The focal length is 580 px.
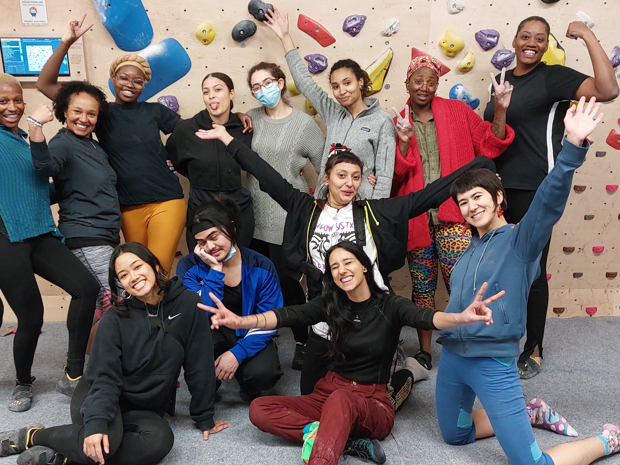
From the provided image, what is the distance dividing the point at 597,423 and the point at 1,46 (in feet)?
11.3

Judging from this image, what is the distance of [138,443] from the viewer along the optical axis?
2.11m

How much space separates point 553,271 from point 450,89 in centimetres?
130

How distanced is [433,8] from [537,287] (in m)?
1.59

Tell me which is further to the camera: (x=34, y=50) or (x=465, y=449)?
(x=34, y=50)

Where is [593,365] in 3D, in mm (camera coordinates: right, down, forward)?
(1425, 667, 3096)

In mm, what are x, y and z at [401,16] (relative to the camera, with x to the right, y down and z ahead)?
(503, -1204, 3202)

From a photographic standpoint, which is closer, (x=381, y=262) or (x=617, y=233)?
(x=381, y=262)

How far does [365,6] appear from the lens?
10.4 feet

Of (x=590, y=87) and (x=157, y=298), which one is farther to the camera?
(x=590, y=87)

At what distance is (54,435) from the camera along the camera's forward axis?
6.88ft

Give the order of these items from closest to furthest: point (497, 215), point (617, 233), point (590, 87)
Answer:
point (497, 215), point (590, 87), point (617, 233)

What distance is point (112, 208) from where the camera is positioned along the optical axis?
103 inches

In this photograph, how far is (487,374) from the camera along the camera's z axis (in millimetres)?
2125

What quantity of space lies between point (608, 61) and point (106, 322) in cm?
251

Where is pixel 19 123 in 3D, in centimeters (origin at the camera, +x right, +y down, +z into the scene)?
(-142, -53, 271)

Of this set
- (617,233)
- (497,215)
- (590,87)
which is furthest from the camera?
(617,233)

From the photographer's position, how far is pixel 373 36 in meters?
3.23

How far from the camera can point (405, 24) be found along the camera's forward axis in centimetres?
322

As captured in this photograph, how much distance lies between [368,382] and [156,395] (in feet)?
2.70

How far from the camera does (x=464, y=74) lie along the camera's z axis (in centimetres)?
333

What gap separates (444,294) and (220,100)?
184cm

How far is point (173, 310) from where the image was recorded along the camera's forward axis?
2.23 meters
